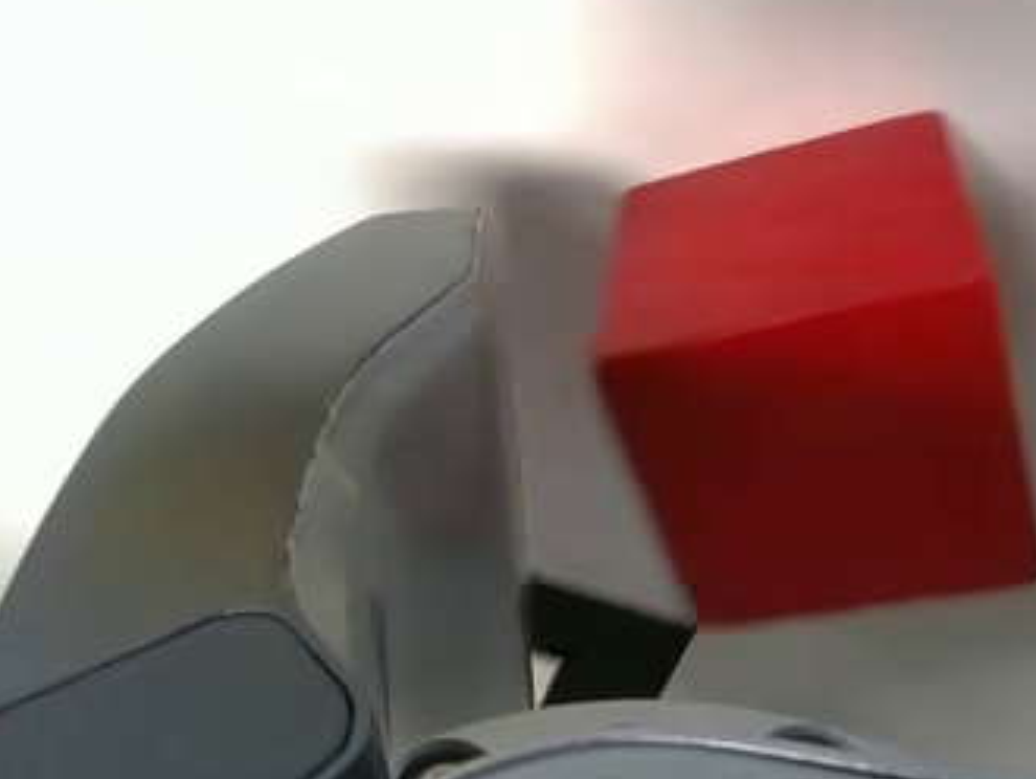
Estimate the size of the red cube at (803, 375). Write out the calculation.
True size ≈ 5.4 cm
Opposite edges: (767, 156), (843, 608)
Size in pixels = √((843 - 767)² + (608 - 156)²) = 458 px
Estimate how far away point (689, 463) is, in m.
0.13
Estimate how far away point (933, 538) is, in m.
0.13
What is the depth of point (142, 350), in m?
0.19
